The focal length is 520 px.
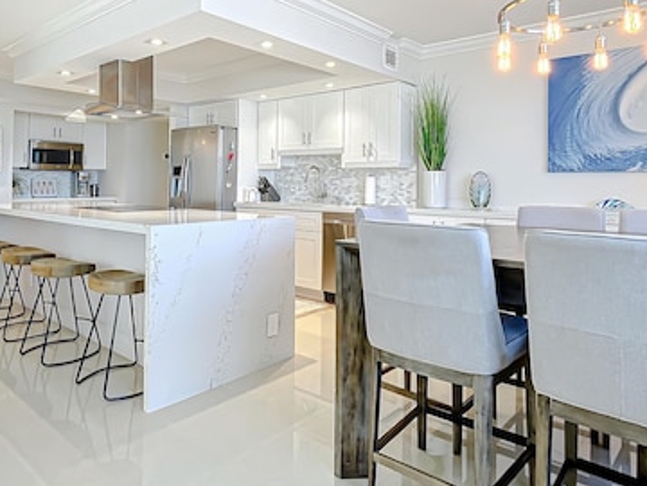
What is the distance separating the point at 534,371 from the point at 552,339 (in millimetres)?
128

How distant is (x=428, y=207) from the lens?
5.01 m

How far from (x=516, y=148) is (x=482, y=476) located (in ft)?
11.7

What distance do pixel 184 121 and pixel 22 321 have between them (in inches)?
132

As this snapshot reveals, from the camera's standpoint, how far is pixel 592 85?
4.25 m

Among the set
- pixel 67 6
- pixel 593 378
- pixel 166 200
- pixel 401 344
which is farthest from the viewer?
pixel 166 200

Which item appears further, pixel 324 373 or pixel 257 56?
pixel 257 56

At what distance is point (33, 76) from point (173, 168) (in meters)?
2.16

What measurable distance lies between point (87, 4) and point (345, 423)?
11.2ft

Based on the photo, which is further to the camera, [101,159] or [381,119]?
[101,159]

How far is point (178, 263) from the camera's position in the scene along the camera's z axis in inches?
113

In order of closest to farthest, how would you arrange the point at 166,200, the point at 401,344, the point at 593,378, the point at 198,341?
the point at 593,378 → the point at 401,344 → the point at 198,341 → the point at 166,200

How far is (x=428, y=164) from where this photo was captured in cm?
505

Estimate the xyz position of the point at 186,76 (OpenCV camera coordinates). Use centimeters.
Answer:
(-177, -214, 633)

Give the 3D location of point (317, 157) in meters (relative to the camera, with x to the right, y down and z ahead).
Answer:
(-0.09, -1.04, 6.12)

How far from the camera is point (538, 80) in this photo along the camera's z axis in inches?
180

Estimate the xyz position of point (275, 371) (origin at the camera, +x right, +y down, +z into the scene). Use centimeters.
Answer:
(-32, 79, 343)

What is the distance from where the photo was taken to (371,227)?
6.16ft

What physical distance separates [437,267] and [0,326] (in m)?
3.92

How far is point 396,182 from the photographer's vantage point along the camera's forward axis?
550cm

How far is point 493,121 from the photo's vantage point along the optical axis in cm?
483

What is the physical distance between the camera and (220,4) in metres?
3.02

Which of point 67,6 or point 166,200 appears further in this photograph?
point 166,200
